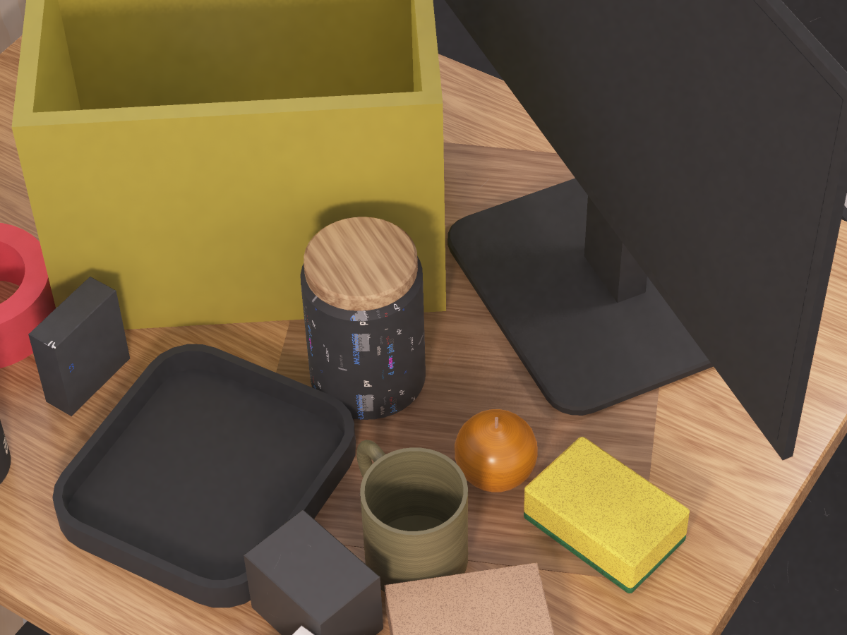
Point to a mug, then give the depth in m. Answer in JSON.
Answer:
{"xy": [412, 505], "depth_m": 1.386}

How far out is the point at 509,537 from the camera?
138.6 centimetres

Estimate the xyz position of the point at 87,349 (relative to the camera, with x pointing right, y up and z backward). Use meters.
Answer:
(-0.249, -0.024, -1.444)

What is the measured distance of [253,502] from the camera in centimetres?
140.7

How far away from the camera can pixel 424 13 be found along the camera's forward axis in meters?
1.425

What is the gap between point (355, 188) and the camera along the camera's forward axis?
4.658 feet

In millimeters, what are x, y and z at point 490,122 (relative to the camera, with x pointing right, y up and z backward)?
(58, 167, -1668)

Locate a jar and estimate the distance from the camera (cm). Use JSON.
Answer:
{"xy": [364, 316], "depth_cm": 136.6}

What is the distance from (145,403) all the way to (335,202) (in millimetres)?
211

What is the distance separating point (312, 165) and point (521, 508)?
28.8 centimetres

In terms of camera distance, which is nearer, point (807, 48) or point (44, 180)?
point (807, 48)

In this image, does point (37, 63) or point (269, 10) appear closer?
point (37, 63)

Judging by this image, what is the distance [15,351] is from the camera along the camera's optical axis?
149.3 cm

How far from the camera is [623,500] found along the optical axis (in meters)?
1.361

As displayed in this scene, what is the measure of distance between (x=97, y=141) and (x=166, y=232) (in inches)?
4.04

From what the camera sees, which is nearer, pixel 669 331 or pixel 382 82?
pixel 669 331

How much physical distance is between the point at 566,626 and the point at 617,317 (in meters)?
0.275

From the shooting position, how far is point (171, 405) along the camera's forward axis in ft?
4.813

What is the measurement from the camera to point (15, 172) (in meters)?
1.639
